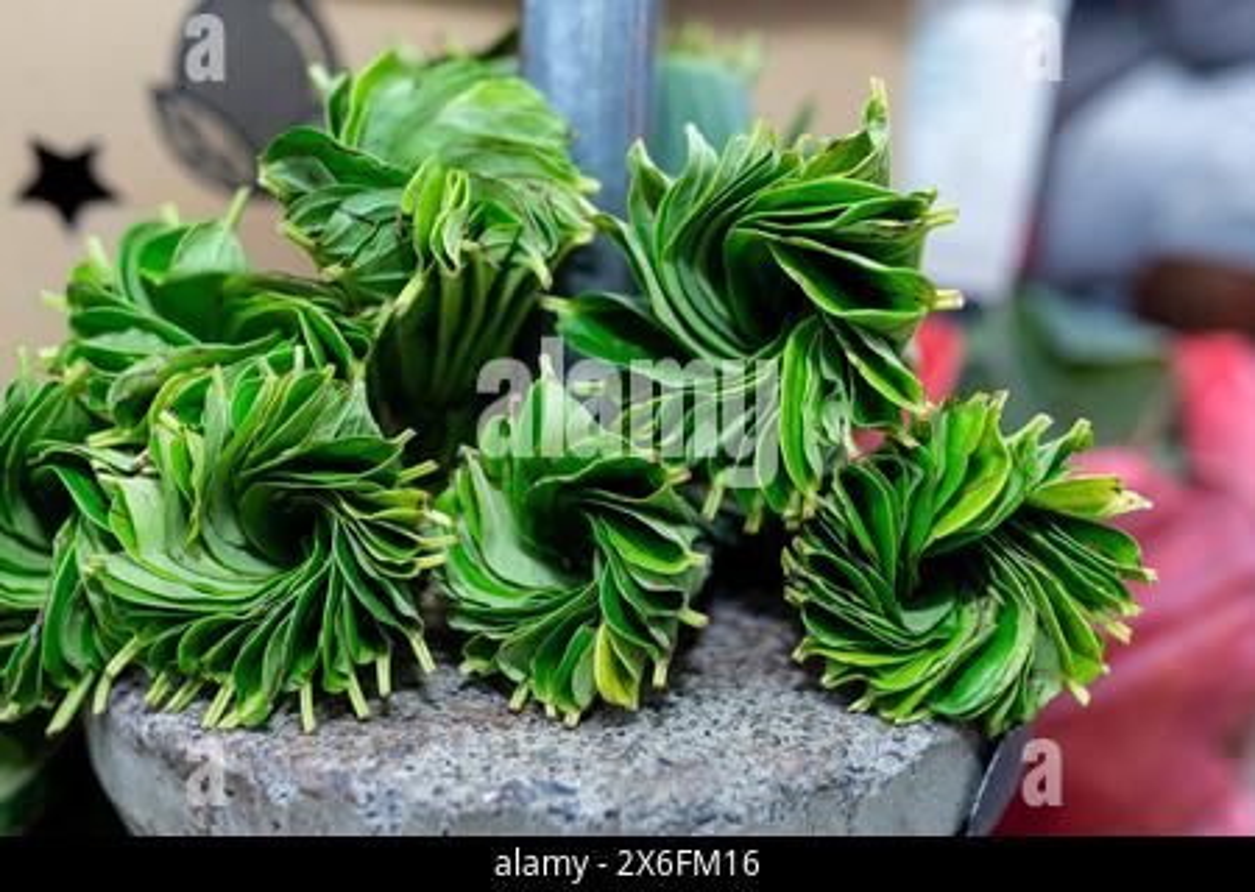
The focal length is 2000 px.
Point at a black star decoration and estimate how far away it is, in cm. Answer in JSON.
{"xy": [65, 182], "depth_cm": 84.1}
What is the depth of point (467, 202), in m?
0.688
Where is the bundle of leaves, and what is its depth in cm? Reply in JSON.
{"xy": [768, 299], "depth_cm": 71.4}
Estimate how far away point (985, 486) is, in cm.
67.6
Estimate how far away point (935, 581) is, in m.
0.718
